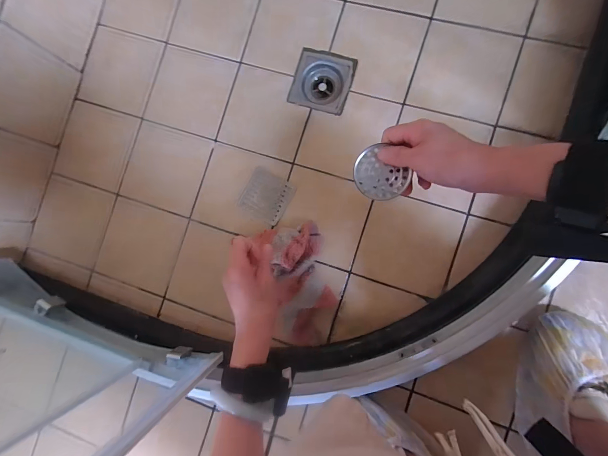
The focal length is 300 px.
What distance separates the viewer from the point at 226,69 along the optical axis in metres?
0.55

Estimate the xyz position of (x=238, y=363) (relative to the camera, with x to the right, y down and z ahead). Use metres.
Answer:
(-0.070, 0.146, 0.326)

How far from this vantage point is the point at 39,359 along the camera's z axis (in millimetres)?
537

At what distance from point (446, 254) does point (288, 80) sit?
0.40 metres

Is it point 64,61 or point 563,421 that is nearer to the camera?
point 563,421

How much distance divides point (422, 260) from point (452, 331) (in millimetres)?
122

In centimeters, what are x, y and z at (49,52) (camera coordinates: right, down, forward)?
(-43.1, -29.8, 51.5)

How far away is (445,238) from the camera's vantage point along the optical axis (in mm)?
489

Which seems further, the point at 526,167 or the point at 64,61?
the point at 64,61

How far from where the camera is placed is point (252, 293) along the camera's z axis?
0.35 meters

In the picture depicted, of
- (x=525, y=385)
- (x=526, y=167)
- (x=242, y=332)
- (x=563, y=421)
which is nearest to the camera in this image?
(x=526, y=167)

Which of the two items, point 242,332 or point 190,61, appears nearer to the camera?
point 242,332

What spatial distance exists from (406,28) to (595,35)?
271 mm

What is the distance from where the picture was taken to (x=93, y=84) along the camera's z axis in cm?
57.3

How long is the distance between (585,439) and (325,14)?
2.364 ft

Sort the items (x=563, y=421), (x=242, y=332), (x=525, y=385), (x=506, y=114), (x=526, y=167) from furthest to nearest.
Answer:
1. (x=506, y=114)
2. (x=525, y=385)
3. (x=563, y=421)
4. (x=242, y=332)
5. (x=526, y=167)

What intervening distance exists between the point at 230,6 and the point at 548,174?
0.58 meters

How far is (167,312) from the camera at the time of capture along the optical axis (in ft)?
1.77

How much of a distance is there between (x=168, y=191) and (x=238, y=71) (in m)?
0.25

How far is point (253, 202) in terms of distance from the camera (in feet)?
1.75

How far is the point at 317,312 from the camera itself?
502 millimetres

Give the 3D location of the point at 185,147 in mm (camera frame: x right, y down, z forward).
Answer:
(-215, -146, 552)

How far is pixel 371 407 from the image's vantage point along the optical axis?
0.46 m
